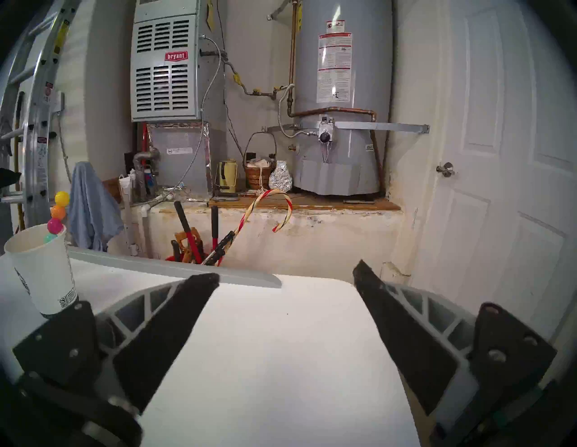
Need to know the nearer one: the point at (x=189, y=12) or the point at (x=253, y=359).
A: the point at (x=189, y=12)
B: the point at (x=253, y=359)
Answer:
B: the point at (x=253, y=359)
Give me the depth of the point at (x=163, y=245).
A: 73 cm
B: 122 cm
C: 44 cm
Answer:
B: 122 cm
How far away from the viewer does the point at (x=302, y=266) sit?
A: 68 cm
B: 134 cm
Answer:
B: 134 cm
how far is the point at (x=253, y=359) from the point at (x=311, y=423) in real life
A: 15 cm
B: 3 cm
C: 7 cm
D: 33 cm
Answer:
C: 7 cm
